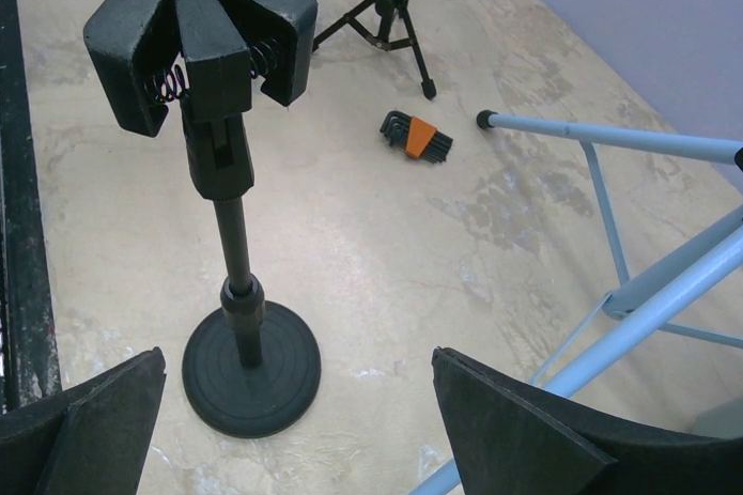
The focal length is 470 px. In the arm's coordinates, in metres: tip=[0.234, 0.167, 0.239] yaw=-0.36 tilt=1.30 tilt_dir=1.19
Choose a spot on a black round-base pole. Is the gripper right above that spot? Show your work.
Black round-base pole: pixel (251, 371)
Going straight down, the gripper lands at: (281, 461)
Error right in the picture ≈ -0.025 m
Error up in the picture ≈ 0.062 m
Picture right, in the arm's axes = (cos(yaw), sin(yaw)) = (cos(-0.36), sin(-0.36)) = (0.936, -0.352)
Picture up, in the arm's axes = (-sin(yaw), cos(yaw)) = (0.352, 0.936)
Move = error right * picture right + error up * picture up = -0.025 * (0.936, -0.352) + 0.062 * (0.352, 0.936) = (-0.002, 0.067) m
Target = tip + move = (0.234, 0.167) + (-0.002, 0.067) = (0.232, 0.234) m
Length of the move = sqrt((-0.002)^2 + 0.067^2) = 0.067 m
Lined up (within 0.02 m)? 0.067 >= 0.02, so no
